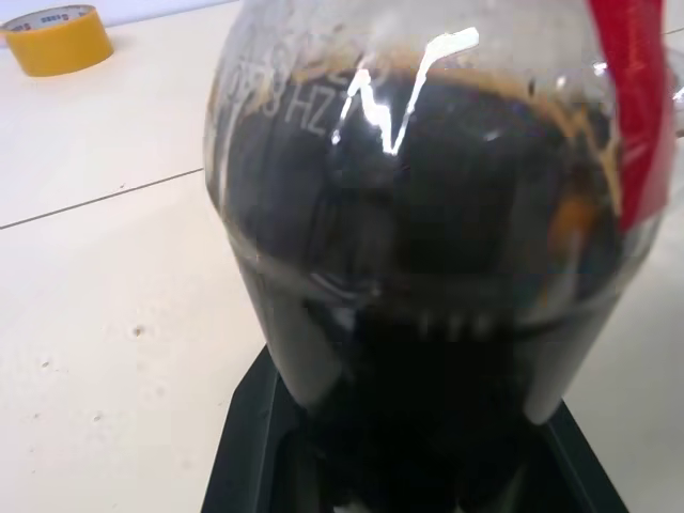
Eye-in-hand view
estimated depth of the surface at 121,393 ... 0.151 m.
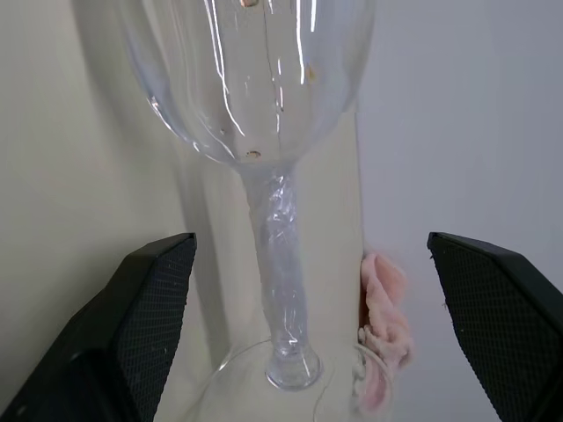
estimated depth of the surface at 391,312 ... 0.536 m.
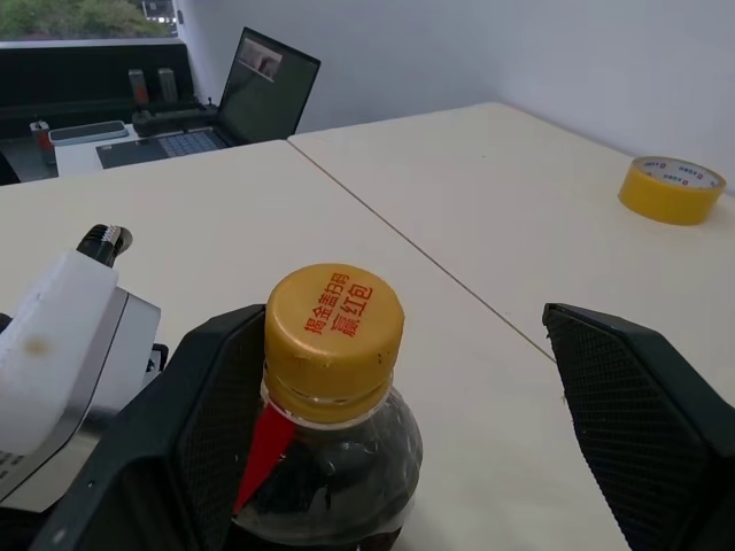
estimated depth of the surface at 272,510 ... 0.106 m.
